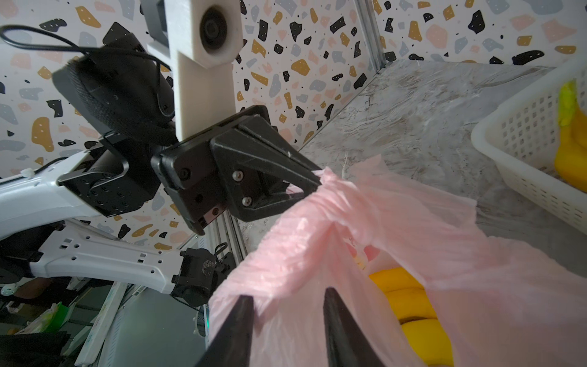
[INFO] the white basket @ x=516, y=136 gripper-relative location (cm): 32 right, 1 up and 22 forward
